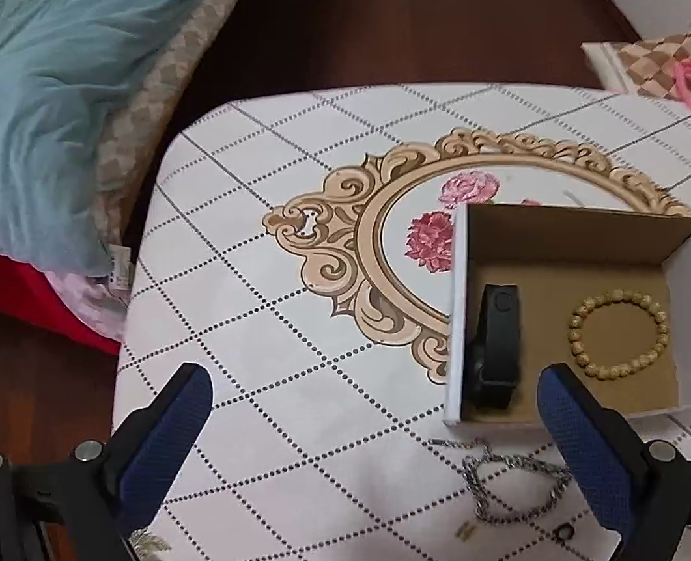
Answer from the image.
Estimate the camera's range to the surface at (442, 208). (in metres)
0.297 m
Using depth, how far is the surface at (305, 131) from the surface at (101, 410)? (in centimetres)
79.1 cm
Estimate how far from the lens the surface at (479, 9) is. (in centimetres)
106.0 cm
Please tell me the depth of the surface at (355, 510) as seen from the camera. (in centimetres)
22.8 cm
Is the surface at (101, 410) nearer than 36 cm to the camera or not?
no
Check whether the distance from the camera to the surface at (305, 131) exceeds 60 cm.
no
